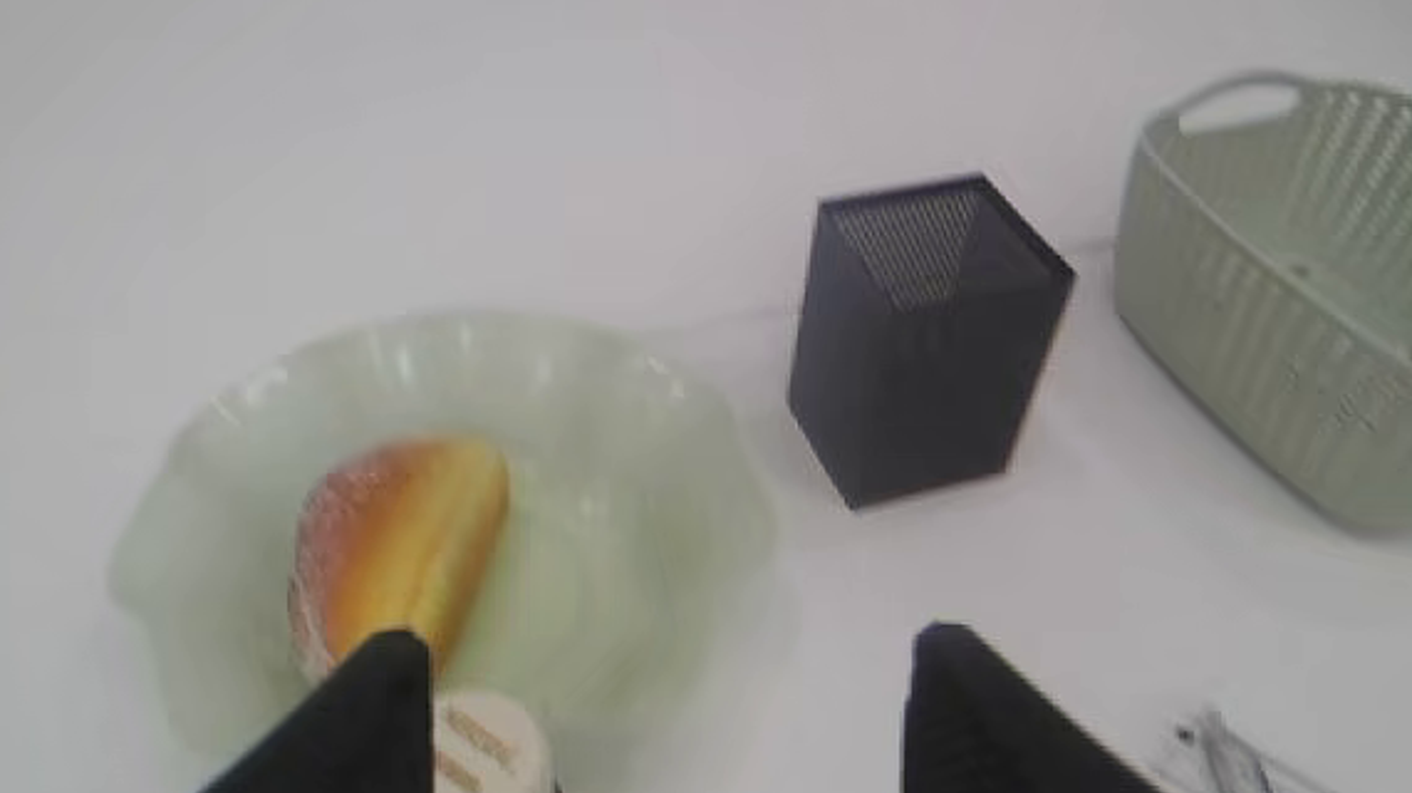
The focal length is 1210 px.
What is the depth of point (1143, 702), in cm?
42.7
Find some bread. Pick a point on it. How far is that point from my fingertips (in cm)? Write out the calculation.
Where the fingertips would meet: pixel (671, 713), depth ≈ 12.0 cm
Bread: pixel (400, 531), depth ≈ 40.4 cm
Forward = object depth - fingertip depth = 40.4 - 12.0 = 28.4 cm
Right of the fingertips ≈ -8.5 cm
Down from the fingertips ≈ 1.4 cm
Total distance = sqrt(forward^2 + right^2 + down^2) = sqrt(28.4^2 + (-8.5)^2 + 1.4^2) = 29.7 cm
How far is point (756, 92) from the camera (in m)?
0.74
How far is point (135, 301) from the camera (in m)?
0.58
